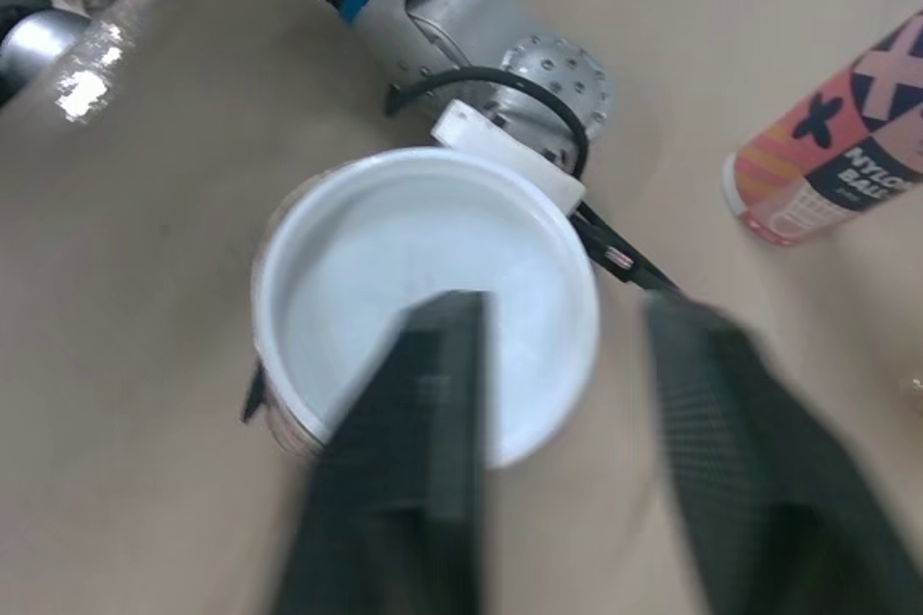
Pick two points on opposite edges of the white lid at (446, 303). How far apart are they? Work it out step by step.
True size ≈ 6.9 cm
Edge pixels: (257, 275), (598, 327)
Apparent size = √((598 − 257)² + (327 − 275)²) = 345 px
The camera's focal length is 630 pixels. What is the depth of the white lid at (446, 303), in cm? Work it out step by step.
Distance = focal length × true size ÷ apparent size = 630 × 6.9 ÷ 345 = 12.6 cm
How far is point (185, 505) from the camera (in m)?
0.221
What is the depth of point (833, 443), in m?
0.065
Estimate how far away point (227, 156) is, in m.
0.268
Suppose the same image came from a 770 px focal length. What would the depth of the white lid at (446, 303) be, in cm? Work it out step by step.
Distance = focal length × true size ÷ apparent size = 770 × 6.9 ÷ 345 = 15.4 cm
